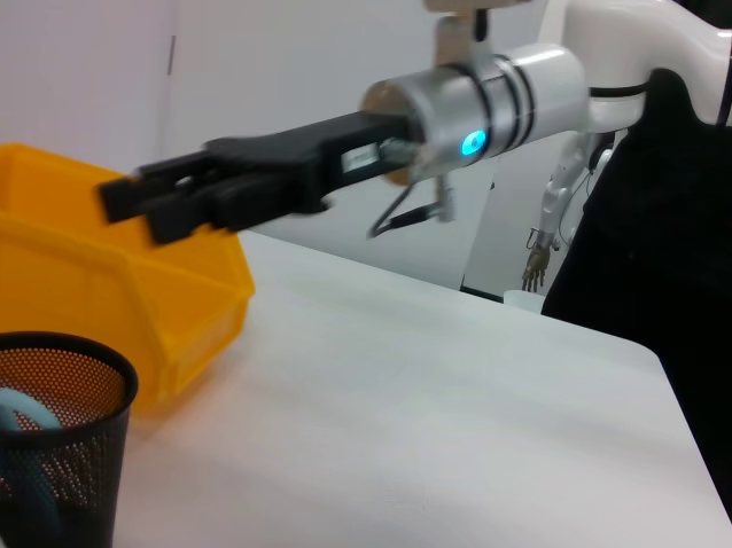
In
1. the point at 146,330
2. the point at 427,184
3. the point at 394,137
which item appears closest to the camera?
the point at 394,137

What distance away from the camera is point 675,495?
1.719 feet

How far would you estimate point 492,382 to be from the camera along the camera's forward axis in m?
0.623

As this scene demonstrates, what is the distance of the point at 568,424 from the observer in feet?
1.923

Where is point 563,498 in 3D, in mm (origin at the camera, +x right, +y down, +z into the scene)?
(137, 155, 488)

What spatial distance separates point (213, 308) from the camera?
0.543m

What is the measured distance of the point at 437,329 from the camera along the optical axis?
2.310 ft

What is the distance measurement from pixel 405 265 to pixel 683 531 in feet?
1.517

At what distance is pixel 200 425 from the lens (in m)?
0.469

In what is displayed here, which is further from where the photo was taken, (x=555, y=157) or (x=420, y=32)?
(x=555, y=157)

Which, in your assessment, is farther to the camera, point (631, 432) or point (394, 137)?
point (631, 432)

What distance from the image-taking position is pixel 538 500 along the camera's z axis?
47.8 centimetres

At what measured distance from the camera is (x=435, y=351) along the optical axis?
0.657 meters

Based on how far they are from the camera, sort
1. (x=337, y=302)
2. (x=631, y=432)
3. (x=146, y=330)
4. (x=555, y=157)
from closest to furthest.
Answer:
1. (x=146, y=330)
2. (x=631, y=432)
3. (x=337, y=302)
4. (x=555, y=157)

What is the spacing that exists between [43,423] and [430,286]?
0.583m

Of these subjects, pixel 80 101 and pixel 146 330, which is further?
pixel 80 101

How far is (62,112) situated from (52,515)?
459mm

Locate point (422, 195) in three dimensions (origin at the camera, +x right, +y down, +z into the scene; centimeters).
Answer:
(6.8, -9.5, 84.1)

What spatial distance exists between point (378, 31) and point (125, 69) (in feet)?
0.907

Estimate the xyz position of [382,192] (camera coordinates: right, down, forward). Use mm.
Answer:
(20, -100, 847)

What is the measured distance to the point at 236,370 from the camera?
544 mm

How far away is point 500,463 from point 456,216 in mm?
396

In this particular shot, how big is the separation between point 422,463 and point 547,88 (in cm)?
26.0
